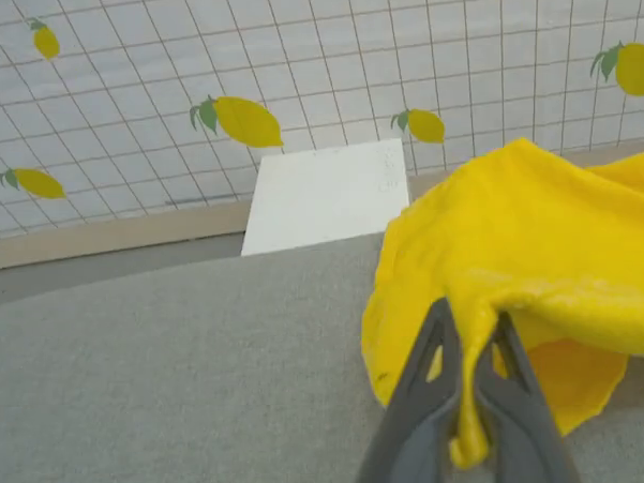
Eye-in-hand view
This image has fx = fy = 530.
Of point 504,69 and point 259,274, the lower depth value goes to point 259,274.
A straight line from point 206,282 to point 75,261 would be 756 mm long.
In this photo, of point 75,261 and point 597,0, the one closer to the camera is point 597,0.
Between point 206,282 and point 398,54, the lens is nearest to point 206,282.
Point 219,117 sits 821 mm from the camera.
